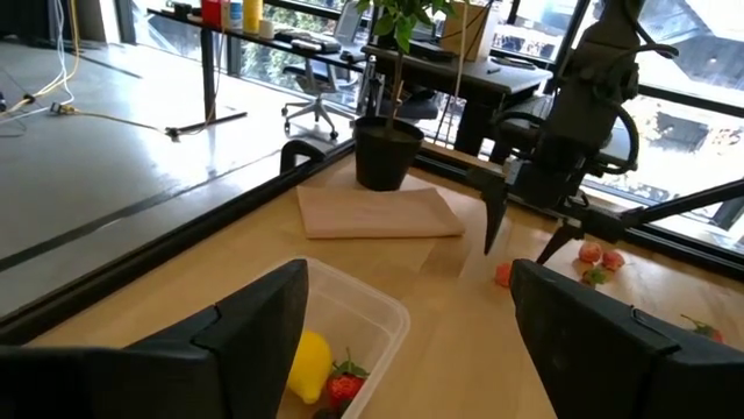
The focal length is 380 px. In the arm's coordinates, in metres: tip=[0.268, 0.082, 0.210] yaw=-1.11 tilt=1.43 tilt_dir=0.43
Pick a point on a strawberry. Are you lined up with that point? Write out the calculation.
Strawberry: pixel (350, 376)
Where the gripper would land, going straight down: below the picture
Offset right in the picture ≈ 0.007 m
Offset up in the picture ≈ 0.111 m
Picture right, in the arm's axes = (cos(yaw), sin(yaw)) = (cos(-1.11), sin(-1.11)) = (0.445, -0.896)
Picture up, in the arm's axes = (-sin(yaw), cos(yaw)) = (0.896, 0.445)
Move = offset right × picture right + offset up × picture up = 0.007 × (0.445, -0.896) + 0.111 × (0.896, 0.445) = (0.103, 0.043) m
New position = tip + move = (0.268, 0.082) + (0.103, 0.043) = (0.371, 0.125) m
Distance to move = √(0.103² + 0.043²) = 0.112 m
Lined up (within 0.02 m)? 0.112 ≥ 0.02, so no
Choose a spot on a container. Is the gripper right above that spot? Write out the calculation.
Container: pixel (360, 319)
Where the gripper would land, going straight down: below the picture
Offset right in the picture ≈ 0.010 m
Offset up in the picture ≈ 0.148 m
Picture right, in the arm's axes = (cos(yaw), sin(yaw)) = (cos(-1.11), sin(-1.11)) = (0.445, -0.896)
Picture up, in the arm's axes = (-sin(yaw), cos(yaw)) = (0.896, 0.445)
Move = offset right × picture right + offset up × picture up = 0.010 × (0.445, -0.896) + 0.148 × (0.896, 0.445) = (0.137, 0.057) m
New position = tip + move = (0.268, 0.082) + (0.137, 0.057) = (0.405, 0.139) m
Distance to move = √(0.137² + 0.057²) = 0.148 m
Lined up (within 0.02 m)? 0.148 ≥ 0.02, so no
